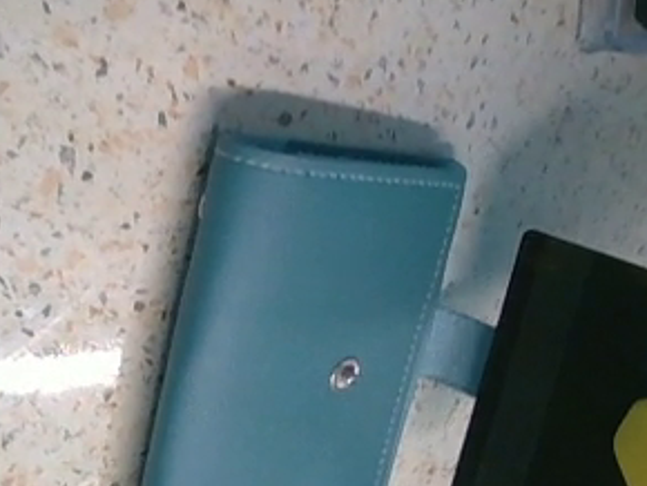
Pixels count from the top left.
what is distance of the spot at pixel (143, 5) to the camera
About 0.164 m.
How far is the spot at pixel (161, 137) from where the picture was taken?
About 0.177 m.
Need depth of the spot at pixel (632, 1) from the camera.
About 0.255 m.
Q: distance between the dark credit card @ (585, 406) and the spot at pixel (545, 310)?
About 0.026 m.
